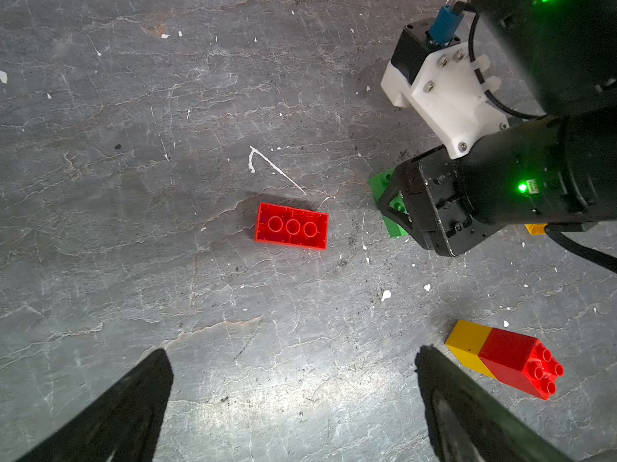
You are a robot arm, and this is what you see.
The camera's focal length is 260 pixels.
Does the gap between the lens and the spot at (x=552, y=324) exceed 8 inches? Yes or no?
yes
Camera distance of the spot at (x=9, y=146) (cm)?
18.5
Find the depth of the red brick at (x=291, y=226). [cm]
23.1
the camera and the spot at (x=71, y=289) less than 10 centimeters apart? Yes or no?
no
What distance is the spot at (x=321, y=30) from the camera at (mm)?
284
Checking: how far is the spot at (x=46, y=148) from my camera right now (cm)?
19.3
